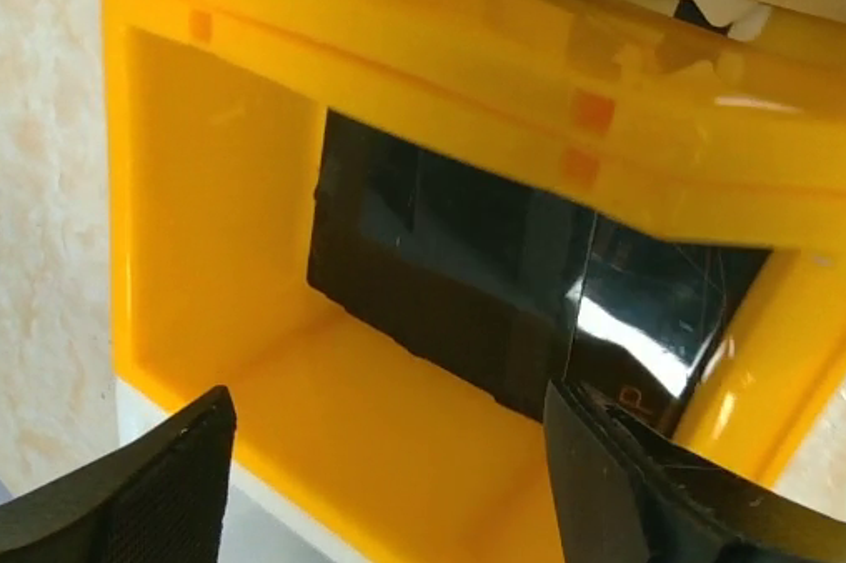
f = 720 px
Moving sideways, through which edge could the yellow plastic two-compartment bin located at <182, 240> leave the frame after the shorter trip: left or right? Left
Which vertical edge of the picture, right or left, is nearest to the yellow plastic two-compartment bin located at <182, 240>? Left
